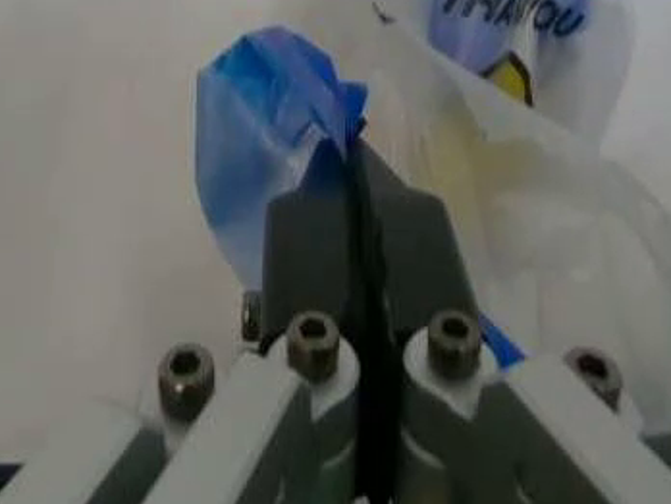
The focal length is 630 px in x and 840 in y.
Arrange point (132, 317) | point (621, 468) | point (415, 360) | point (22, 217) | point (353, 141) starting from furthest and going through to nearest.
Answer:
point (132, 317)
point (22, 217)
point (353, 141)
point (415, 360)
point (621, 468)

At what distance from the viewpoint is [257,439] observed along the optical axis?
0.071 m

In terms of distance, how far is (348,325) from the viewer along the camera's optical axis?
0.095 m

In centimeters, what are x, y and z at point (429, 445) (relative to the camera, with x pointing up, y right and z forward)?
(-1.9, 1.3, 8.8)

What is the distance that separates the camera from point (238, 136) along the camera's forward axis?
14.2 centimetres

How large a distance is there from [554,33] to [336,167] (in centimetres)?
35.5

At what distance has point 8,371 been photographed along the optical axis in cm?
46.8

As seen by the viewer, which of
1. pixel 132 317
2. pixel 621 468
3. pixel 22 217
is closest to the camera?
pixel 621 468

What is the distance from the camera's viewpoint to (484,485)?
84 mm

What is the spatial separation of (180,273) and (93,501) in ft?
1.362

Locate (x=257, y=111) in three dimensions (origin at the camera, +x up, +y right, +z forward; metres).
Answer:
(0.024, -0.017, 0.139)

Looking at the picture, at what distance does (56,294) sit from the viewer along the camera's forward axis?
1.465 feet

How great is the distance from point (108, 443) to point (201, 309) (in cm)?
43.4

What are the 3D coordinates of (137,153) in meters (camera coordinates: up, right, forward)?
(0.050, -0.132, 0.411)

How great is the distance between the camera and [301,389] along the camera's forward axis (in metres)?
0.079

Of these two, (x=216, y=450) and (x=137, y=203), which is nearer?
(x=216, y=450)

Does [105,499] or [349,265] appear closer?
[105,499]

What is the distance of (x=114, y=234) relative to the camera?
43.7 cm

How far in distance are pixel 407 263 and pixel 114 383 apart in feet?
1.496

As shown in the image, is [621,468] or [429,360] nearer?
[621,468]

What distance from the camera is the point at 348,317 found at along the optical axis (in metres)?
0.095

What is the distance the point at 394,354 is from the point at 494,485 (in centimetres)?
1.9
